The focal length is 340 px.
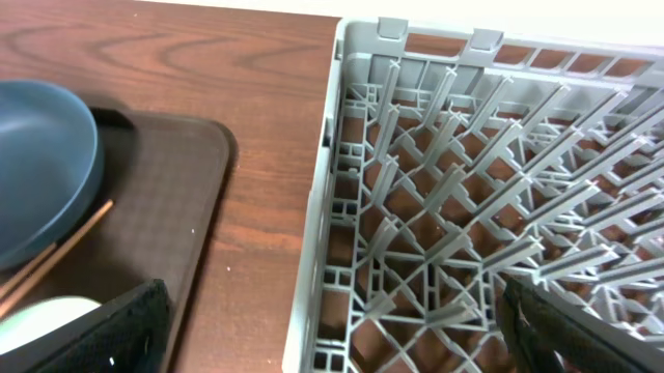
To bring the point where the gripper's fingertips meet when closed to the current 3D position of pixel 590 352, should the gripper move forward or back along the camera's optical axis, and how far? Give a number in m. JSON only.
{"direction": "back", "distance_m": 0.031}

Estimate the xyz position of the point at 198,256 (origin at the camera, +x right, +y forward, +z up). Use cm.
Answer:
(-12.1, 31.2, -6.6)

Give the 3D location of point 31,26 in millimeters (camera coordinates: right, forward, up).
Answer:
(-397, 446, 212)

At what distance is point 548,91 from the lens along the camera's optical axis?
37.6 centimetres

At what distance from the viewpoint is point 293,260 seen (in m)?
0.32

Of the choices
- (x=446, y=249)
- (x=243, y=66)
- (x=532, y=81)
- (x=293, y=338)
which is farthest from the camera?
(x=243, y=66)

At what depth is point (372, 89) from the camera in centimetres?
39.9

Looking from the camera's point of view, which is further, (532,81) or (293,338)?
(532,81)

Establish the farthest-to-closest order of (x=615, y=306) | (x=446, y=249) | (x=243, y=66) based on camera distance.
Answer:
(x=243, y=66), (x=615, y=306), (x=446, y=249)

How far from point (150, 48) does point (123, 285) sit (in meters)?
0.31

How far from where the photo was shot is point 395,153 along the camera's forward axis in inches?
14.47

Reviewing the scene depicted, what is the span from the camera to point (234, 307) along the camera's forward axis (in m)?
0.30

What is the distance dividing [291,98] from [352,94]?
7.5cm

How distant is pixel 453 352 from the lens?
0.28 meters

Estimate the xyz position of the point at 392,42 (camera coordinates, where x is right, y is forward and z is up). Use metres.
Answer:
(0.066, 0.349, 0.148)

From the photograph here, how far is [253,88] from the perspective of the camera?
41.5 centimetres

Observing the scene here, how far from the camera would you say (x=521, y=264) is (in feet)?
1.01

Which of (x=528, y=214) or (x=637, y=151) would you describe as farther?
(x=637, y=151)

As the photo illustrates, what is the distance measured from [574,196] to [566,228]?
2.46 inches

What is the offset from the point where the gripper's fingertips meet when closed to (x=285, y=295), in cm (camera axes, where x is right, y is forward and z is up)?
(-3.9, 21.0, -6.6)

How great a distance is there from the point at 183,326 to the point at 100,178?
0.531 feet

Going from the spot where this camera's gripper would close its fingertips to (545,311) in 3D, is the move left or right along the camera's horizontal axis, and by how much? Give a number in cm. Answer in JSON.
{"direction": "right", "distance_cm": 5.0}

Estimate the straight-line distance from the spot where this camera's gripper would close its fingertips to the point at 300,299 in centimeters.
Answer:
12.0

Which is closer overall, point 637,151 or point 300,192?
point 300,192

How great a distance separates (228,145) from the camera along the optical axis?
0.36 metres

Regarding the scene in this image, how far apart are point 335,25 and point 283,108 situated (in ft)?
0.54

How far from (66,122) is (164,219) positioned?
151mm
